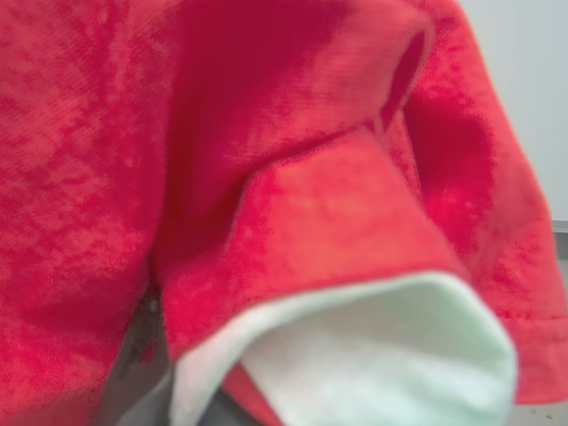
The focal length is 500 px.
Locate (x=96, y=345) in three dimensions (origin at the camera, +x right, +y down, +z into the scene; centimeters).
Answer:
(-3.4, 2.5, 8.7)

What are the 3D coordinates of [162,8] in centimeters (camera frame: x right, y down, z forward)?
(-1.7, -3.0, 7.3)

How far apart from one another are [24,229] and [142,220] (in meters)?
0.020

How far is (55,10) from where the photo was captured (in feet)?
0.251

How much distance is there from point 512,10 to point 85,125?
28.83 inches

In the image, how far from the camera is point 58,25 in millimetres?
77

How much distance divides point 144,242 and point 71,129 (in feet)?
0.074

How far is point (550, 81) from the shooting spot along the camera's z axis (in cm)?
73.4

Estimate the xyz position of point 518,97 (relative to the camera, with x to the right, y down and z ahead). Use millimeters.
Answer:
(296, -147, 755)

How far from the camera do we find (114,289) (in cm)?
8.6

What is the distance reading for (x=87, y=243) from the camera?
8.2 cm

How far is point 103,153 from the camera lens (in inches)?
3.18

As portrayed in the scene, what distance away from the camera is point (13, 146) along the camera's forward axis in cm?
7.6

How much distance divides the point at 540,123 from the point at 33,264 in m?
0.787

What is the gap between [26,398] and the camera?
7.8cm

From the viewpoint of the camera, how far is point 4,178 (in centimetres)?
7.6
